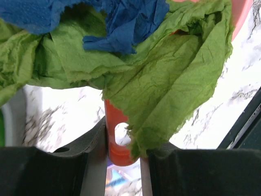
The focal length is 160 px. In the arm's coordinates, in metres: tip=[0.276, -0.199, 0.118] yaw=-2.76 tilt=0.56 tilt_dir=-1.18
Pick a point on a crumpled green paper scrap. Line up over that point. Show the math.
Crumpled green paper scrap: at (163, 90)
Spot straight below the gripper: (128, 91)
Offset right in the picture ~ 0.024 m
Offset up in the picture ~ 0.042 m
Picture right, in the arm's axes = (cos(yaw), sin(yaw)) = (cos(-2.76), sin(-2.76)) = (-0.928, -0.372)
Picture up, in the arm's axes = (-sin(yaw), cos(yaw)) = (0.372, -0.928)
Move = offset right * picture right + offset up * picture up = 0.024 * (-0.928, -0.372) + 0.042 * (0.372, -0.928) = (-0.007, -0.048) m
Target = tip + move = (0.276, -0.199) + (-0.007, -0.048) = (0.269, -0.247) m
Distance to move = sqrt((-0.007)**2 + (-0.048)**2) = 0.049 m
Lined up before the move (within 0.02 m)? 0.049 >= 0.02, so no
